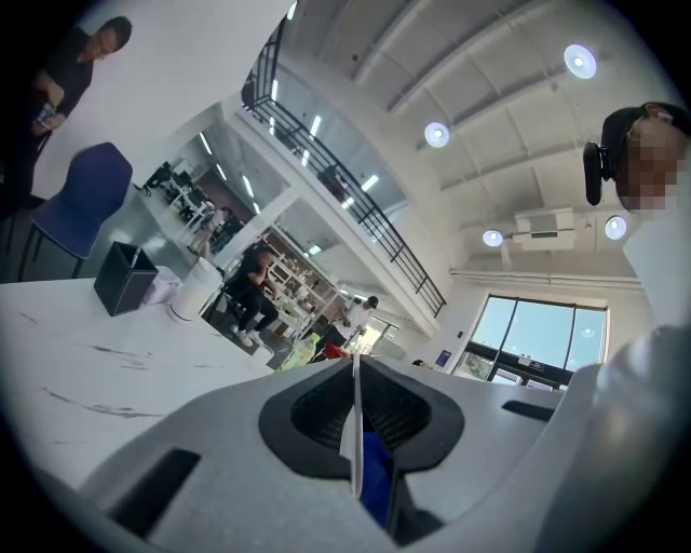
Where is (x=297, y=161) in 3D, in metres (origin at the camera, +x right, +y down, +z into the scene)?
(-1.076, -2.263, 2.754)

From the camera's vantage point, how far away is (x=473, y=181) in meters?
3.60

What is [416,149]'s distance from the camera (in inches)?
162.31

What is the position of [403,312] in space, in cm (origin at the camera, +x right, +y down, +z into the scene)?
(152.1, 109.4, 468.1)

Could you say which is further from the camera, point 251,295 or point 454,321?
point 454,321

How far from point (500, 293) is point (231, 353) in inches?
239.45

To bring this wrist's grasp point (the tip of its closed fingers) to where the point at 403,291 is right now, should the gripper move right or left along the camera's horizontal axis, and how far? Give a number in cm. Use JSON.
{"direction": "right", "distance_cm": 131.2}

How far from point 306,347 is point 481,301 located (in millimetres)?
5509

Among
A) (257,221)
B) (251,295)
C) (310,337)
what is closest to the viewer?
(310,337)

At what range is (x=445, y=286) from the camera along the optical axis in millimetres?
5225

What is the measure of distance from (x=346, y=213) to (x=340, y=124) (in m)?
3.85

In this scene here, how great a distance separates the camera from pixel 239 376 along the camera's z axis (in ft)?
1.17

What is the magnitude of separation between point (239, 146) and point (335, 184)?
2.90 m

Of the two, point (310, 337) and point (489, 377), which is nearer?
point (310, 337)

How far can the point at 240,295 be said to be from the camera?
5.929 feet

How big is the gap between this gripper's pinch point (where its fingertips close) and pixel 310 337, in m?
0.46

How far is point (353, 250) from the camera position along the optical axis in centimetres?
349.4

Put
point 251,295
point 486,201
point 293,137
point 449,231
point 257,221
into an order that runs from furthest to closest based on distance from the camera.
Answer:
point 449,231, point 486,201, point 293,137, point 257,221, point 251,295

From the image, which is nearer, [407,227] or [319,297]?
[319,297]

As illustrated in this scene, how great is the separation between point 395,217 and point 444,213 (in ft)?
6.41

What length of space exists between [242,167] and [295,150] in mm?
2148

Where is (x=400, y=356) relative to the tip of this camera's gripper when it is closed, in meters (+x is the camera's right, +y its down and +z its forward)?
(1.494, 2.491, 4.608)

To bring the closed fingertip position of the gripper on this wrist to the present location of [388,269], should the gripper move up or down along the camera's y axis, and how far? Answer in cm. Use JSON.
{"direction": "up", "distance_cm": 20.7}

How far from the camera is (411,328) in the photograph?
17.579 feet

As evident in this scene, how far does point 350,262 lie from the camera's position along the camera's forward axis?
435.2 centimetres

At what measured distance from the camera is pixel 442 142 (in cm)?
254.2

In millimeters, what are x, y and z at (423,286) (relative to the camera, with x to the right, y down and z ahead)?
(2190, 330, 4759)
